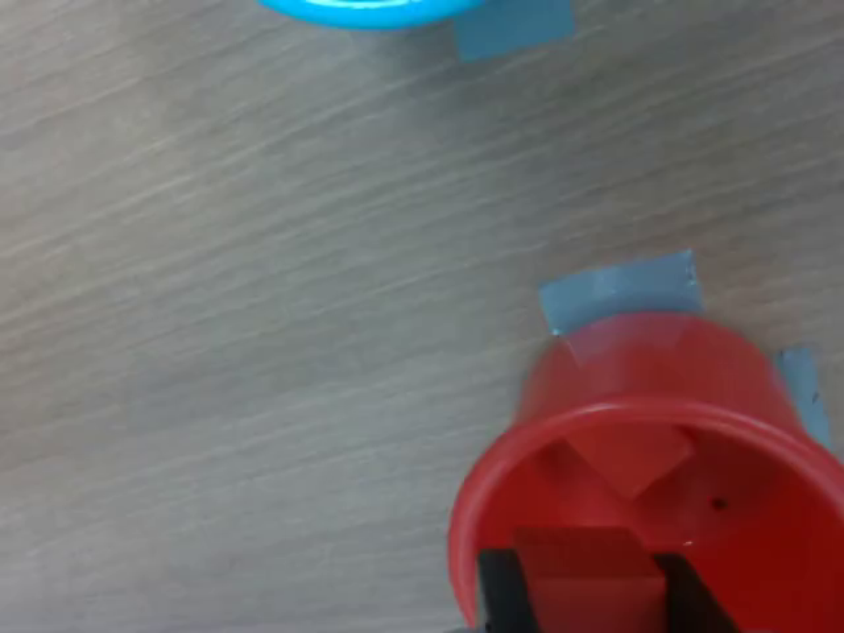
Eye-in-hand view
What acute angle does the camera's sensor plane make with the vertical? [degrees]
64°
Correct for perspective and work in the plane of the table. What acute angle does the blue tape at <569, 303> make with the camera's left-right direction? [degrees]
17°
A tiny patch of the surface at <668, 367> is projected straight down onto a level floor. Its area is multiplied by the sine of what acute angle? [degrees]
7°
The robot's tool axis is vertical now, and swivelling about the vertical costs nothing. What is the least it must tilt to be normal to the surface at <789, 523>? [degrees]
87°
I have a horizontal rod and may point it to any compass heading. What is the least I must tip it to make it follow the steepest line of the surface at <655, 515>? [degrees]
3°
